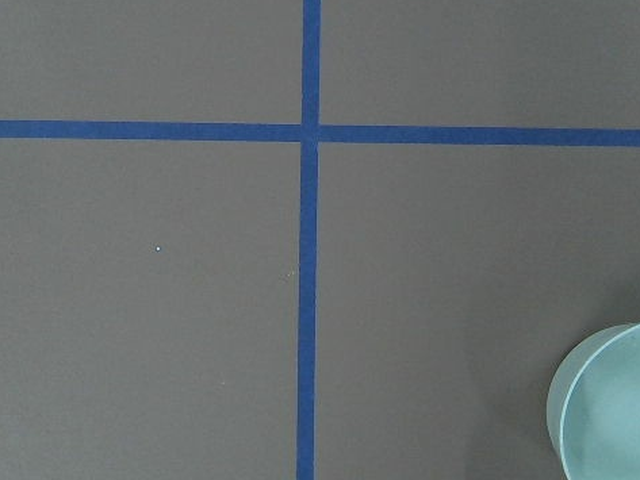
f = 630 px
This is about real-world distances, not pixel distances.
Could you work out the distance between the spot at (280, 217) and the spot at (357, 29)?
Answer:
118 mm
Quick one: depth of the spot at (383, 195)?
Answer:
372 mm
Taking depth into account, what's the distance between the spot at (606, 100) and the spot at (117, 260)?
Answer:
303 mm
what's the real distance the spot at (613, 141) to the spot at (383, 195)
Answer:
140 mm
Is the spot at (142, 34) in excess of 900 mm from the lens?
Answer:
No
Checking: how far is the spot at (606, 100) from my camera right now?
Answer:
376 mm
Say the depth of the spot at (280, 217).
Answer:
369 mm
